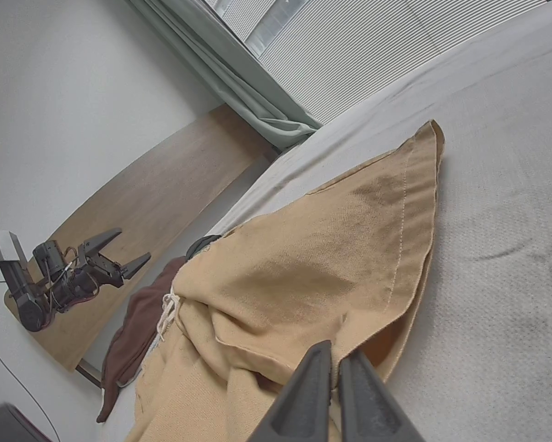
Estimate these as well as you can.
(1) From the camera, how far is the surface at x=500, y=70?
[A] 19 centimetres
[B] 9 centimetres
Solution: A
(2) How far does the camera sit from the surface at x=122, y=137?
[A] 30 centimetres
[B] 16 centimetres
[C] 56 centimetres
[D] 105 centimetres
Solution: D
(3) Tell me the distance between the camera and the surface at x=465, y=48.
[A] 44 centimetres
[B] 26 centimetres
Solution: A
